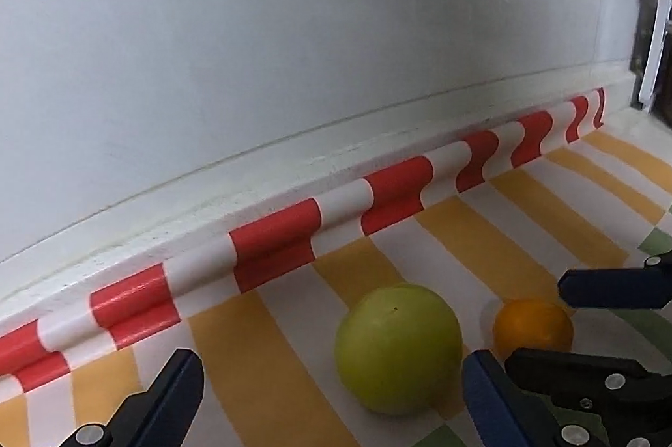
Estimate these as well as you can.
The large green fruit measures 47 mm across.
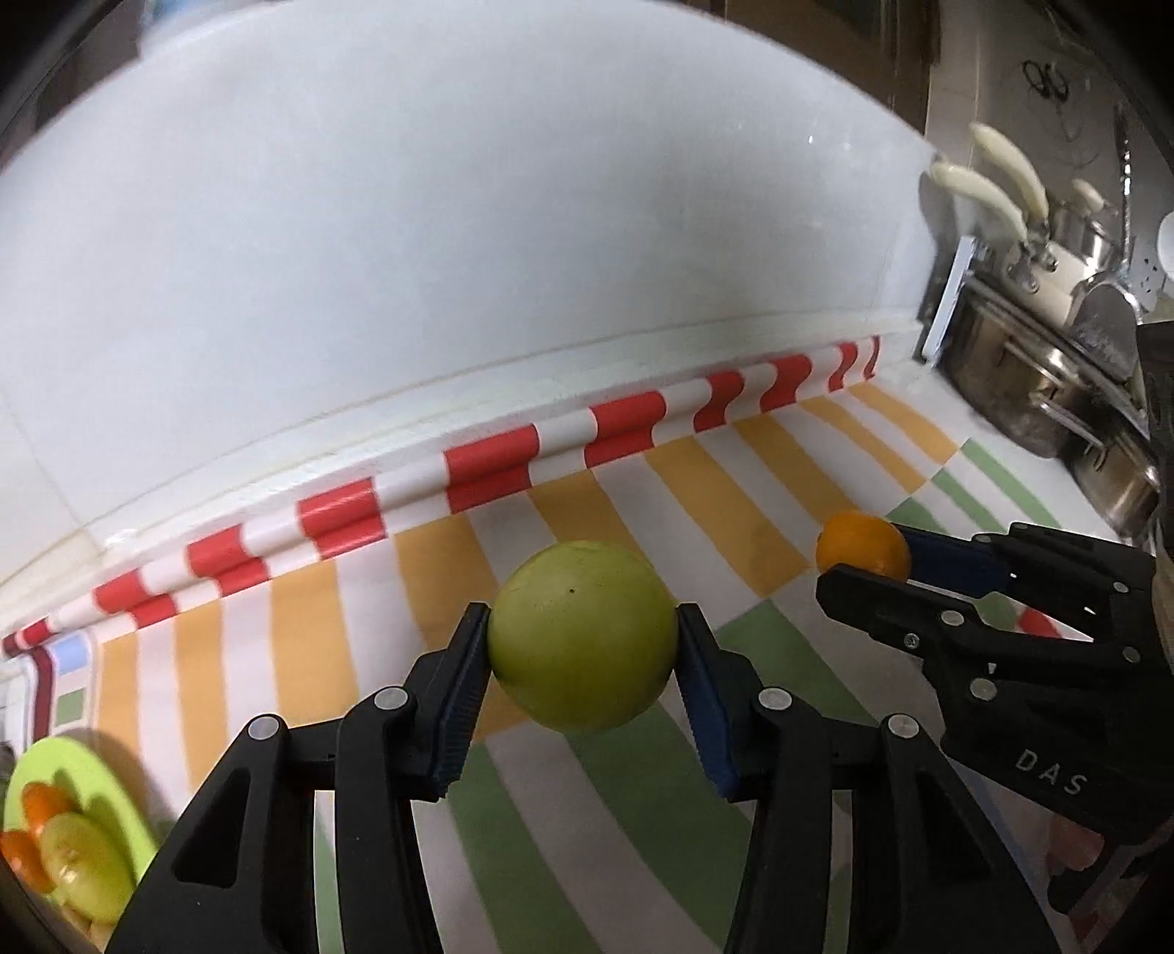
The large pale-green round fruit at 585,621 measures 45 mm across.
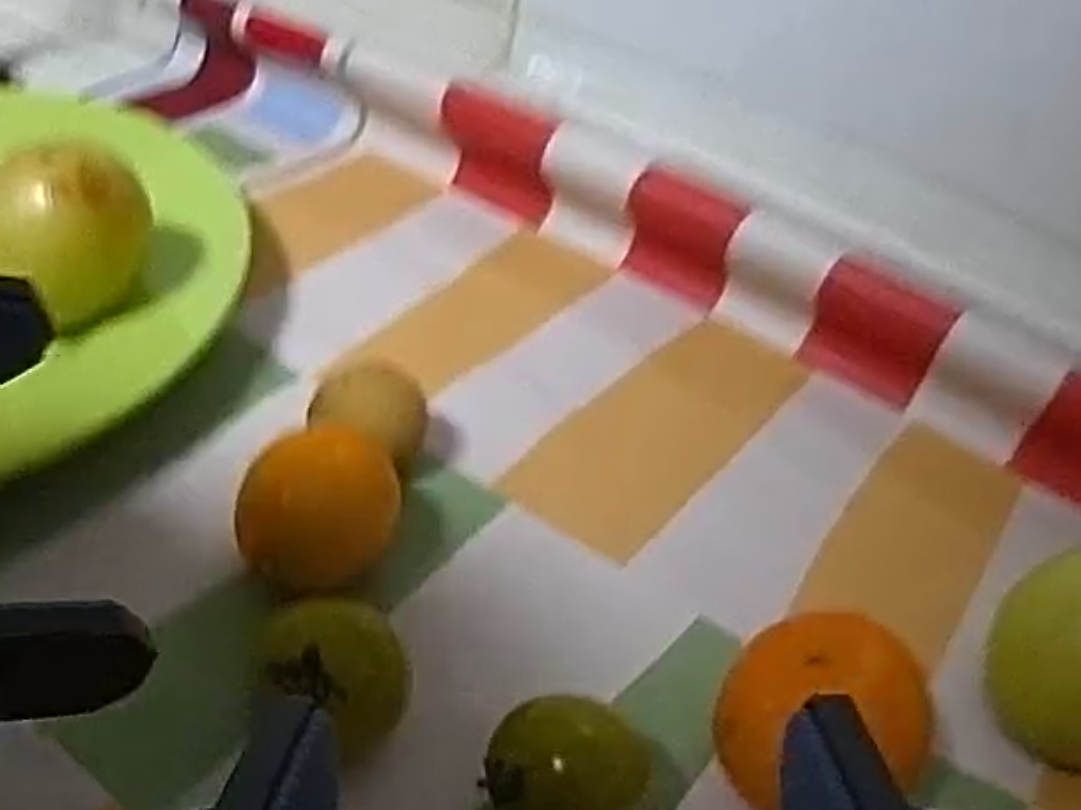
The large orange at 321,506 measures 32 mm across.
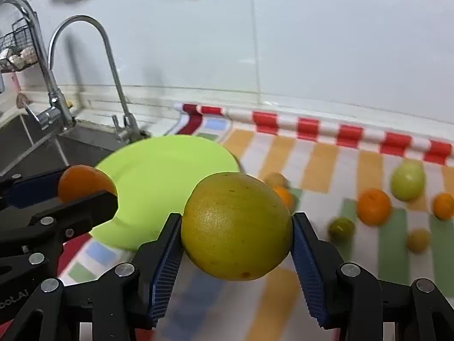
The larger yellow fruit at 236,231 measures 44 mm across.
